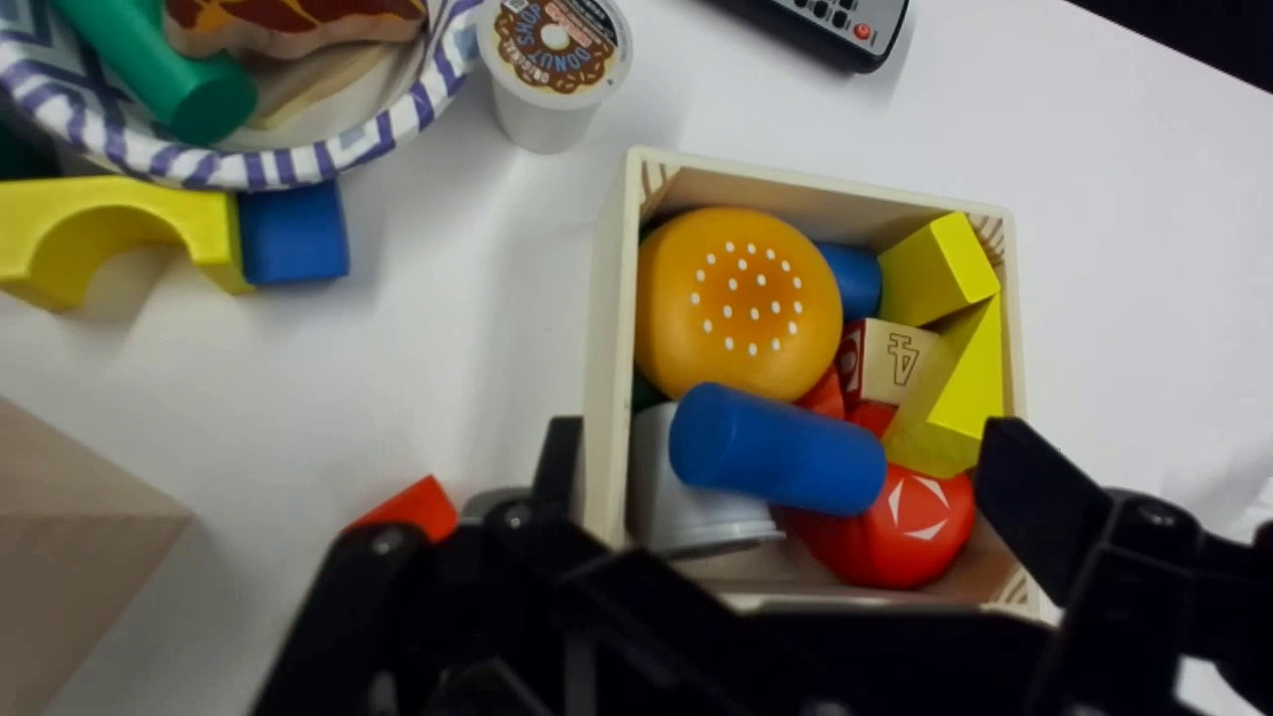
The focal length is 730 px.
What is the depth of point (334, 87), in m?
0.261
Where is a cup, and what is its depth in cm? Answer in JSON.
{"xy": [552, 75], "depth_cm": 23.5}
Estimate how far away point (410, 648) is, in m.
0.096
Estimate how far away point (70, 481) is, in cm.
18.1
